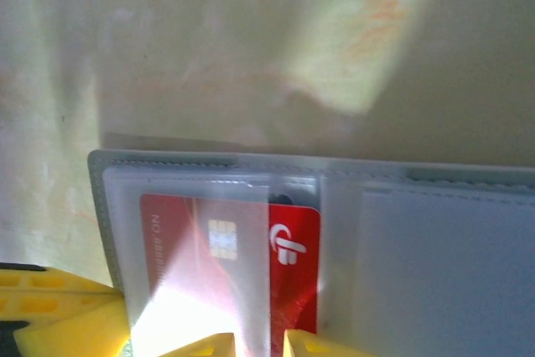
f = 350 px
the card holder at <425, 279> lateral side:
right
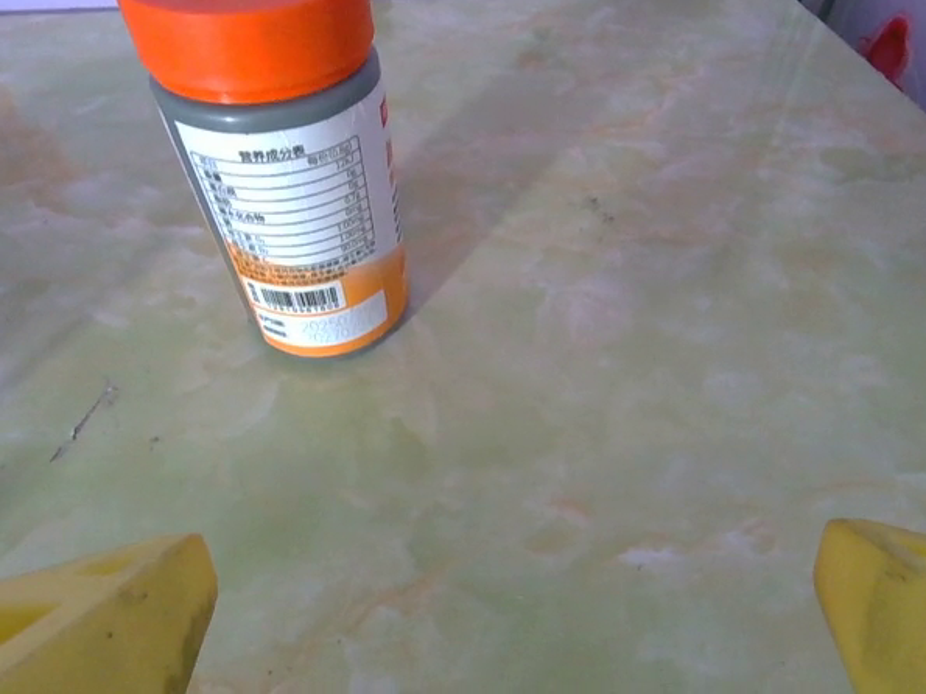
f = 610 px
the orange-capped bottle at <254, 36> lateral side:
left
